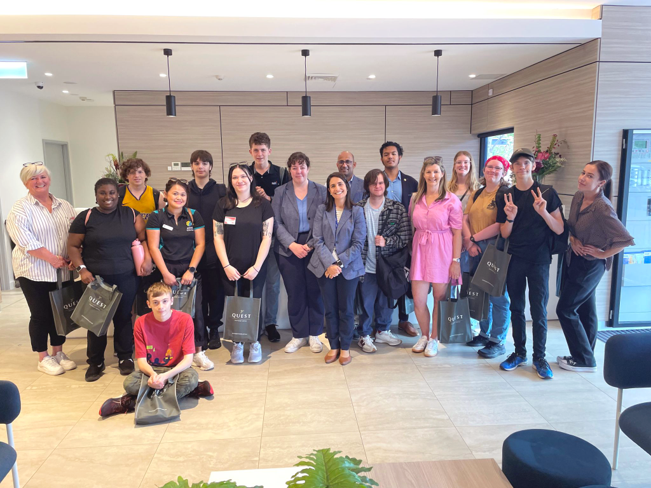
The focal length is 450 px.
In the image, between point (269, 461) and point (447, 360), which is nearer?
point (269, 461)

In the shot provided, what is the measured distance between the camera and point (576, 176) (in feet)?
15.0

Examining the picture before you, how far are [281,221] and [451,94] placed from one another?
5.13 m

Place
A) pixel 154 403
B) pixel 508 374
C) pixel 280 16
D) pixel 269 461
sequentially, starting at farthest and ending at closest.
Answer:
1. pixel 280 16
2. pixel 508 374
3. pixel 154 403
4. pixel 269 461

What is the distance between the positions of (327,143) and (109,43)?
387cm

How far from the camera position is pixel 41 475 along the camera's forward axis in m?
2.34

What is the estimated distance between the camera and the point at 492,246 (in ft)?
11.6

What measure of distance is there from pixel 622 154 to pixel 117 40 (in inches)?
193

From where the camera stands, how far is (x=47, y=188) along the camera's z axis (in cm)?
343

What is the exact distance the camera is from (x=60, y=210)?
3.46 m

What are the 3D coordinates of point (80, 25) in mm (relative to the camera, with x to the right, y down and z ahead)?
(-2162, -1932, 3949)

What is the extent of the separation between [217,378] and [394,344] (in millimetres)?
1578

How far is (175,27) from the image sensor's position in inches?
159

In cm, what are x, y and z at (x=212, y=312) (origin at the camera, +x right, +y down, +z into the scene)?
(-101, 61, 400)

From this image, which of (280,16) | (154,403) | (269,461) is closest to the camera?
(269,461)

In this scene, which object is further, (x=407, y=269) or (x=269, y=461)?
(x=407, y=269)

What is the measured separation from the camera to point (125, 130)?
7195 millimetres

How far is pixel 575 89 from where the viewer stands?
4586mm

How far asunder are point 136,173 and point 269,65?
2.54 meters

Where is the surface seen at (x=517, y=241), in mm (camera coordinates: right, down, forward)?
(1456, -22, 3400)

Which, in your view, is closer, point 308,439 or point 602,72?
point 308,439

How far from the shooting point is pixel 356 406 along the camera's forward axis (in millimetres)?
2990

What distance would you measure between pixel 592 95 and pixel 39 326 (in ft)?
17.3
